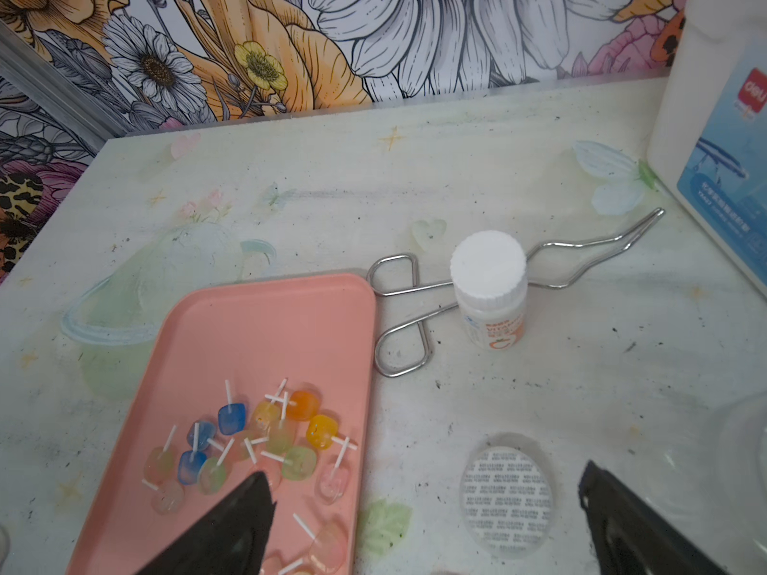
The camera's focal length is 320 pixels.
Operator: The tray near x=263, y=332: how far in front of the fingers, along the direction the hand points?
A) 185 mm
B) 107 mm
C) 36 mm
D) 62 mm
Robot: A) 185 mm
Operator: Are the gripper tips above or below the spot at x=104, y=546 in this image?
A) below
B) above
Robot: B) above
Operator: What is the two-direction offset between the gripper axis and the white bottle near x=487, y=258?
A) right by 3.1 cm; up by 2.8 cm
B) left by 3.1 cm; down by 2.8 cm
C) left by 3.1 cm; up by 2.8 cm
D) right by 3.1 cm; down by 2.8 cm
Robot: A) right by 3.1 cm; up by 2.8 cm
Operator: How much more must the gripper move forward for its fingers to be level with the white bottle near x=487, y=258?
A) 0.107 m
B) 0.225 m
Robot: A) 0.107 m
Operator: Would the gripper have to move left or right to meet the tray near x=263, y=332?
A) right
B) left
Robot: B) left
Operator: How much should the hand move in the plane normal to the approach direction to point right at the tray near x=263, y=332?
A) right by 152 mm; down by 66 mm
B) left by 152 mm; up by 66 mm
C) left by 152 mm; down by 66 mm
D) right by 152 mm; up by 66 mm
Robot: C) left by 152 mm; down by 66 mm
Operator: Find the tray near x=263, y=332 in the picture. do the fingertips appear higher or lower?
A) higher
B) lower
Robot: B) lower
